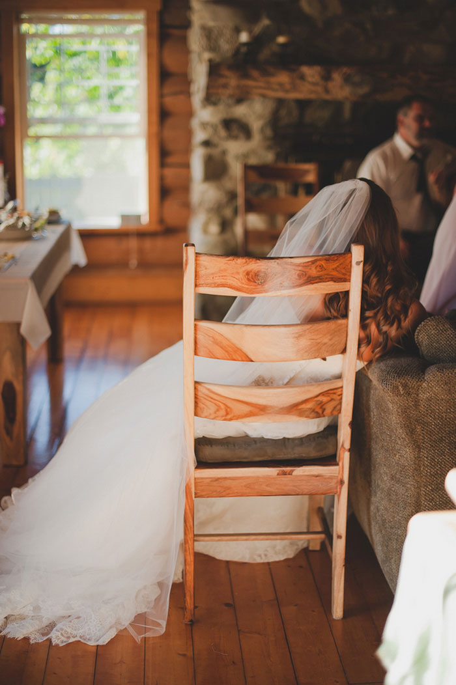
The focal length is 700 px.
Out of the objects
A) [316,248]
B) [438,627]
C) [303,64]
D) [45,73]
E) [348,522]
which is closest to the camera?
[438,627]

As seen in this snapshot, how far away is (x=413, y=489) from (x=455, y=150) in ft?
10.2

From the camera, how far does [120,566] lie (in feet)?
6.61

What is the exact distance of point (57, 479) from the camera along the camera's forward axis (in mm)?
2203

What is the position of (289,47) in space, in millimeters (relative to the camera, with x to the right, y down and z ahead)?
(380, -1825, 4340)

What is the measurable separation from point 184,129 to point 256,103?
101 cm

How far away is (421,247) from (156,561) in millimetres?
2792

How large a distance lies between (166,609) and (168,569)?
4.3 inches

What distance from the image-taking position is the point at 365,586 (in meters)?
2.16

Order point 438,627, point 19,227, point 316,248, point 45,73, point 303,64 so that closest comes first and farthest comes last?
point 438,627, point 316,248, point 19,227, point 303,64, point 45,73

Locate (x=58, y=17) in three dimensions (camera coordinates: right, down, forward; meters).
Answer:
(-1.23, -2.36, 5.09)

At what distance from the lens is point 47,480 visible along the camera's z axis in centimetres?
222

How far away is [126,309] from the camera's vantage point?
5184 millimetres

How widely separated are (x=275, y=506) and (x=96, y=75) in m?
4.07

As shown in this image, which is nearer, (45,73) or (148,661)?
(148,661)

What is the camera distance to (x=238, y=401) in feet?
5.80

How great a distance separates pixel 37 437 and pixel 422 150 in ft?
9.05

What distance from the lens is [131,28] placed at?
5.14 metres

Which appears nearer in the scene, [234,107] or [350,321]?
[350,321]

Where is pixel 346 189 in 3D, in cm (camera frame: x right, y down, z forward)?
(34, -44, 202)

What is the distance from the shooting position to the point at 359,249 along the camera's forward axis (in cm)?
170

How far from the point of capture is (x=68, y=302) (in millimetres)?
5250

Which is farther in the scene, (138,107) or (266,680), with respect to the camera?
(138,107)
